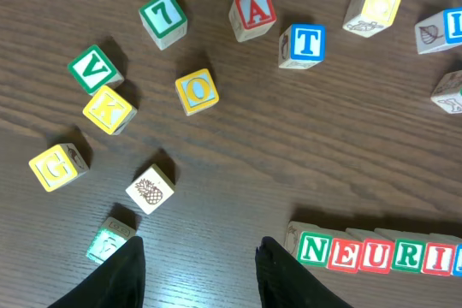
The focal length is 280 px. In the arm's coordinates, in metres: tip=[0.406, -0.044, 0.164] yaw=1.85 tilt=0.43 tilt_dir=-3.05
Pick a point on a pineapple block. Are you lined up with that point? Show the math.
Pineapple block: pixel (150, 189)
Spot straight below the gripper: (181, 184)
Gap right in the image: about -0.027 m
Gap up in the image: about -0.001 m
Image right, in the arm's axes = (cos(yaw), sin(yaw)) = (cos(1.85), sin(1.85)) = (-0.276, 0.961)
Image up, in the arm's axes = (-sin(yaw), cos(yaw)) = (-0.961, -0.276)
Move = gap right * image right + gap up * image up = -0.027 * (-0.276, 0.961) + (-0.001) * (-0.961, -0.276) = (0.008, -0.026) m
New position = tip + move = (0.406, -0.044) + (0.008, -0.026) = (0.414, -0.070) m
Length of the move = sqrt(0.008^2 + (-0.026)^2) = 0.027 m
Lined up (within 0.02 m)? 0.027 >= 0.02, so no
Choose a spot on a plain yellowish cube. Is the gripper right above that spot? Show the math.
Plain yellowish cube: pixel (108, 110)
Spot straight below the gripper: (181, 184)
Gap right in the image: about -0.062 m
Gap up in the image: about 0.064 m
Image right, in the arm's axes = (cos(yaw), sin(yaw)) = (cos(1.85), sin(1.85)) = (-0.276, 0.961)
Image up, in the arm's axes = (-sin(yaw), cos(yaw)) = (-0.961, -0.276)
Move = gap right * image right + gap up * image up = -0.062 * (-0.276, 0.961) + 0.064 * (-0.961, -0.276) = (-0.044, -0.077) m
New position = tip + move = (0.406, -0.044) + (-0.044, -0.077) = (0.362, -0.121) m
Length of the move = sqrt((-0.044)^2 + (-0.077)^2) = 0.089 m
Lined up (within 0.02 m)? 0.089 >= 0.02, so no
